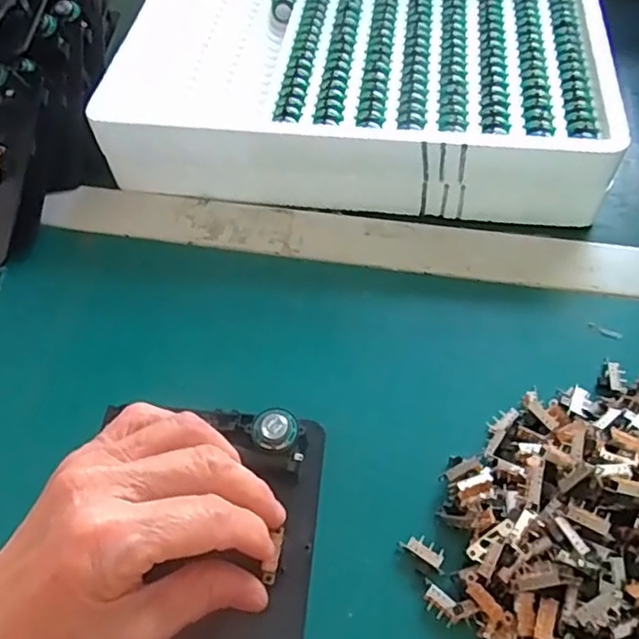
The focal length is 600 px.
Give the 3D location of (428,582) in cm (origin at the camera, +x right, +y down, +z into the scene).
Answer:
(4.6, 11.1, 25.9)

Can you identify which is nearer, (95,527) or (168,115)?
(95,527)

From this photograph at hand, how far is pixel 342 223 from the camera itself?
1.254 ft

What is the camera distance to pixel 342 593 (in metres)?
0.261

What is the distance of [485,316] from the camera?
34.4cm

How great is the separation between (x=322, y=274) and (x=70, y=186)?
0.190m

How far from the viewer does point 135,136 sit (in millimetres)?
374

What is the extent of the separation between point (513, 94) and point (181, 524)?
317 millimetres

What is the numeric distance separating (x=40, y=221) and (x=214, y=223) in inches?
4.28

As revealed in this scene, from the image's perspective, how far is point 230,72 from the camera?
1.306ft

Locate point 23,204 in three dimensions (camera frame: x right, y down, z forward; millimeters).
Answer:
(-185, -72, 375)

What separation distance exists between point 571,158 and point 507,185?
0.123 ft

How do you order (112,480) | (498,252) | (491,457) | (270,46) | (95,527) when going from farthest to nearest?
(270,46) → (498,252) → (491,457) → (112,480) → (95,527)

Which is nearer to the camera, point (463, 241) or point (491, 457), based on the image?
point (491, 457)

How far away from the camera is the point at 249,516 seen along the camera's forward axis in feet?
0.772

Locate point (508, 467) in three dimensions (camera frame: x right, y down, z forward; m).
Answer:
(0.085, 0.066, 0.273)

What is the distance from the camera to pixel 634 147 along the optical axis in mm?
421

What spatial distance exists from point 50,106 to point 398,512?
1.136ft

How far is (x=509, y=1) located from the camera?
43.6 centimetres

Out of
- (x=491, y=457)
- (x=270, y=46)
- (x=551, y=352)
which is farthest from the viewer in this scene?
(x=270, y=46)

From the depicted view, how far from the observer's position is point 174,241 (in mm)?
378

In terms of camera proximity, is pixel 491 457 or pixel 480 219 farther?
pixel 480 219

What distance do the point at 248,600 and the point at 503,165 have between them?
263 mm
